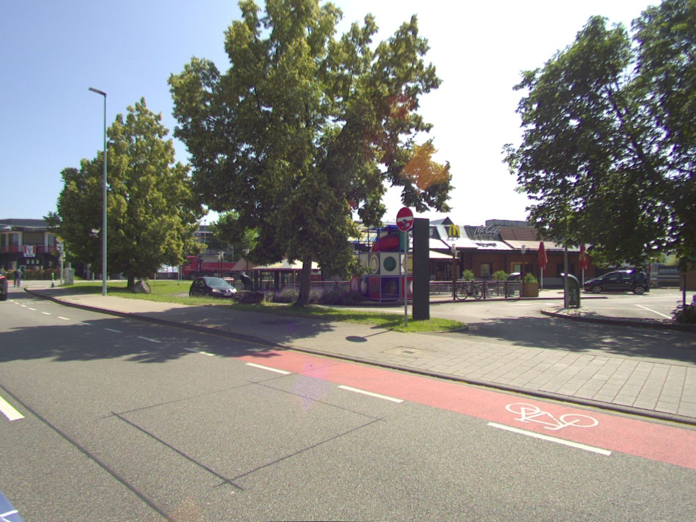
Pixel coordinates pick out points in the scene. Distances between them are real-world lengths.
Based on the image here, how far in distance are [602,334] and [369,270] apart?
6.02 meters

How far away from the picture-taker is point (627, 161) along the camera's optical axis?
16.1 m

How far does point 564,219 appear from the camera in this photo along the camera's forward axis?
681 inches

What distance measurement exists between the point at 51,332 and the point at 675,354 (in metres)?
13.0

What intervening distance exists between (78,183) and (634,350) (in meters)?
29.8

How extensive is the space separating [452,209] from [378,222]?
2625 mm

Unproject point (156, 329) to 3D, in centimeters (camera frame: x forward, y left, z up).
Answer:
(1080, 490, -170)

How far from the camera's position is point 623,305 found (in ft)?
72.3

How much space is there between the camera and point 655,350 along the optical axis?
8759mm

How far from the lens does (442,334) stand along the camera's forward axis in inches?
391

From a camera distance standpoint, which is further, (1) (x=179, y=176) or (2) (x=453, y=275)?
(1) (x=179, y=176)

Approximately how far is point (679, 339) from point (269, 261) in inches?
461

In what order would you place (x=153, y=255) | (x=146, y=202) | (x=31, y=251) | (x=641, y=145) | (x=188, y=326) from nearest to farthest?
1. (x=188, y=326)
2. (x=641, y=145)
3. (x=146, y=202)
4. (x=153, y=255)
5. (x=31, y=251)

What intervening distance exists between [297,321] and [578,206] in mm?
11683

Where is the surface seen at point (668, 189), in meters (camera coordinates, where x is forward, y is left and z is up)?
(14.91, -10.42, 2.26)

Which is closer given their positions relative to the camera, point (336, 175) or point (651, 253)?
point (336, 175)

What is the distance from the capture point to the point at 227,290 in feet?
81.9

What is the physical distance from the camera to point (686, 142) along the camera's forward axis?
13.4 m

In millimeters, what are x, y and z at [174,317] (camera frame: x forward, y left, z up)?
(12493, 5135, -1628)

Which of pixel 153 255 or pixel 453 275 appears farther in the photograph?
pixel 153 255

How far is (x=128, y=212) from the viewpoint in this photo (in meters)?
25.4

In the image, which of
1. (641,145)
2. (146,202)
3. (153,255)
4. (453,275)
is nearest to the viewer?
(641,145)

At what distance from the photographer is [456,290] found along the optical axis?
23700 mm
